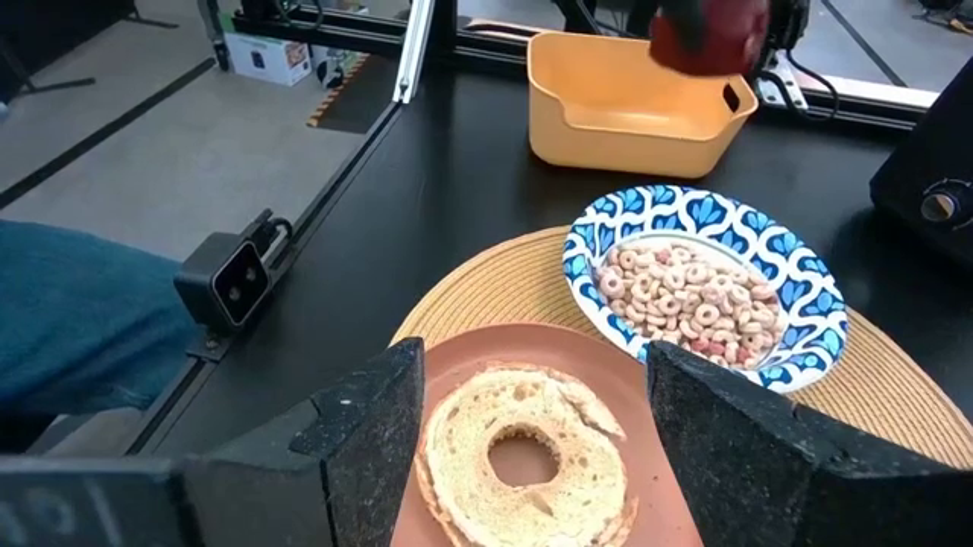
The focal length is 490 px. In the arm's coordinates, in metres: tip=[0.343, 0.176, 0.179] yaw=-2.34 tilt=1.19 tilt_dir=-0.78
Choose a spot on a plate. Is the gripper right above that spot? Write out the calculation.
Plate: at (646, 211)
Where the gripper would land: below the picture
Error right in the picture ≈ 0.112 m
Error up in the picture ≈ 0.250 m
Picture right, in the arm's axes = (cos(yaw), sin(yaw)) = (cos(-2.34), sin(-2.34)) = (-0.696, -0.718)
Picture up, in the arm's axes = (-sin(yaw), cos(yaw)) = (0.718, -0.696)
Move = error right × picture right + error up × picture up = 0.112 × (-0.696, -0.718) + 0.250 × (0.718, -0.696) = (0.102, -0.254) m
New position = tip + move = (0.343, 0.176) + (0.102, -0.254) = (0.445, -0.078) m
Distance to move = √(0.102² + (-0.254)²) = 0.274 m
Lined up (within 0.02 m)? 0.274 ≥ 0.02, so no
